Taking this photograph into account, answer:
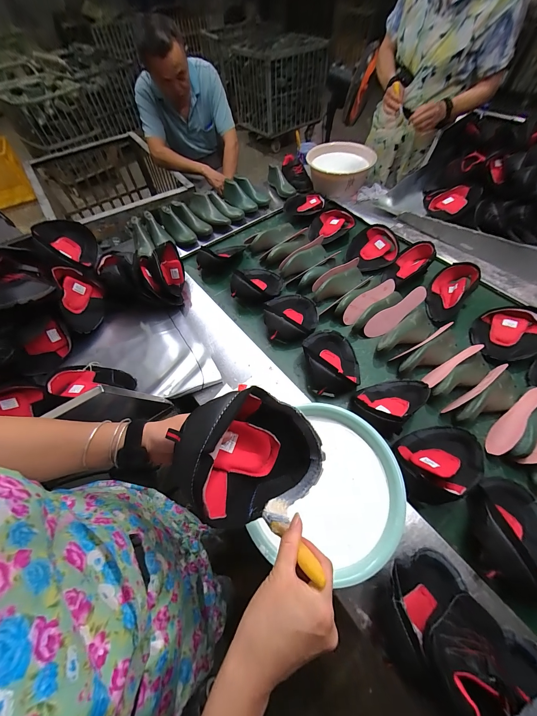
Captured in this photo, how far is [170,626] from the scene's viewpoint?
330mm

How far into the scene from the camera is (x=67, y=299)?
0.75 m

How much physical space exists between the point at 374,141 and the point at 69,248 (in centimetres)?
135.0

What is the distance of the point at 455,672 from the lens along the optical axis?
13.45 inches

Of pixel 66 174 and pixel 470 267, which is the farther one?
pixel 66 174

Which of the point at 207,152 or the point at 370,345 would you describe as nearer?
the point at 370,345

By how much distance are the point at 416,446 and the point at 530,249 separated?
76.2 cm

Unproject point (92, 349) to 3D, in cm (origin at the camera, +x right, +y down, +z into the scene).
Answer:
(-52.6, -2.5, 78.6)

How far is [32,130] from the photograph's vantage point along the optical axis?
5.776 feet

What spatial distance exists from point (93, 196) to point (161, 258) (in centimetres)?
126.2

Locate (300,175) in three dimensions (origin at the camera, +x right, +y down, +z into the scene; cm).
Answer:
(15.2, -86.9, 125.1)

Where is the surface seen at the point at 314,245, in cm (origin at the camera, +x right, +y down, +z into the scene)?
(17.2, -42.4, 99.3)

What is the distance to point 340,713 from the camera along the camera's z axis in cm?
88.6

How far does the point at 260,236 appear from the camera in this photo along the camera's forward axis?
103.0 cm

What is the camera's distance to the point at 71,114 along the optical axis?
6.031 ft

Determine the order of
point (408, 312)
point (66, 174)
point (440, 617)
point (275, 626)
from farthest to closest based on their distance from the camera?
point (66, 174) → point (408, 312) → point (440, 617) → point (275, 626)

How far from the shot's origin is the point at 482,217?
37.65 inches

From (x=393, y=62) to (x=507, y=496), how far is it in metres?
1.64

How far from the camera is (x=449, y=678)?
34.0 centimetres

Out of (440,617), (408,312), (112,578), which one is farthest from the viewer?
(408,312)

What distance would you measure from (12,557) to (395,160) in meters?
1.67

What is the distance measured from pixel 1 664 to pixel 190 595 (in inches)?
14.50

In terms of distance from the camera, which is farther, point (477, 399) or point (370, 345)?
point (370, 345)
